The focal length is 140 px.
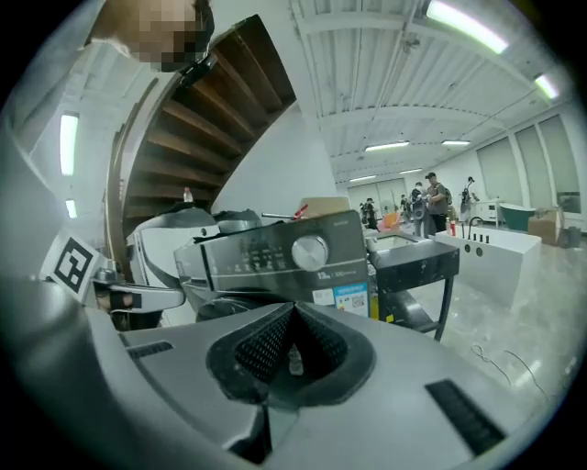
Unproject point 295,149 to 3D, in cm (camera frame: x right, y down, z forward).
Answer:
(0.2, -109.9, 162.5)

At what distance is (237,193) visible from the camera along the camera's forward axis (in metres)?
1.818

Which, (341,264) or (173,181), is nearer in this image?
(341,264)

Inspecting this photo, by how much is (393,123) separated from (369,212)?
9.359 feet

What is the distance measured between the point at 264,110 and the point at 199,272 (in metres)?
1.961

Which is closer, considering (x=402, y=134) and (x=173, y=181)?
(x=173, y=181)

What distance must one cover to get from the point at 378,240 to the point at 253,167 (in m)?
1.743

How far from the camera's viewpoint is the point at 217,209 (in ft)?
6.259

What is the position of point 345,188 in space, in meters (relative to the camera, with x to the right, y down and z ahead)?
(1.862, -1.708, 4.890)

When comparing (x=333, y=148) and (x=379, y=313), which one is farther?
(x=333, y=148)

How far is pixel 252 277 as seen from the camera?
0.296 m

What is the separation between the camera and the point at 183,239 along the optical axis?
648 millimetres

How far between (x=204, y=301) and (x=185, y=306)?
41.3cm

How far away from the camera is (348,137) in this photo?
2672 mm

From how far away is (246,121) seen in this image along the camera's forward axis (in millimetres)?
1368

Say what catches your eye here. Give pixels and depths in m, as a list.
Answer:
- crosswise control panel (248,257): 0.294 m

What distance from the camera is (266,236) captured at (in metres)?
0.281

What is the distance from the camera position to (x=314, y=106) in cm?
145.9
